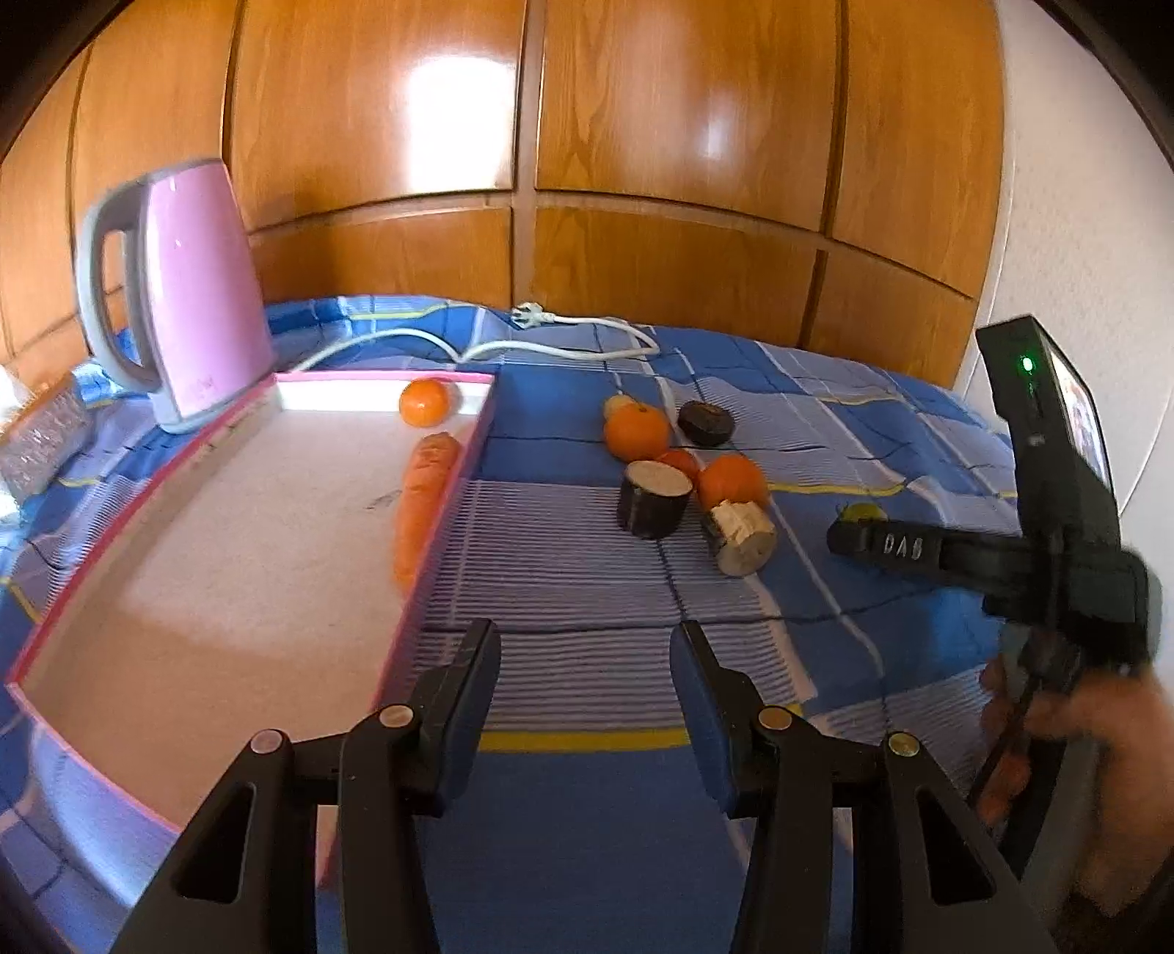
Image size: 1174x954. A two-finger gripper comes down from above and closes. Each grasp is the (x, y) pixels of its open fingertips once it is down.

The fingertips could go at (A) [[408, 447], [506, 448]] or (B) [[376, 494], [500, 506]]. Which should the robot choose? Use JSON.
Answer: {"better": "B", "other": "off_balance"}

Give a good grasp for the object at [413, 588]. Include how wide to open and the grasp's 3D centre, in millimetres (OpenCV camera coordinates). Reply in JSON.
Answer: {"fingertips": [[374, 548], [472, 555]], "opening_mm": 45, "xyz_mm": [-69, 18, 186]}

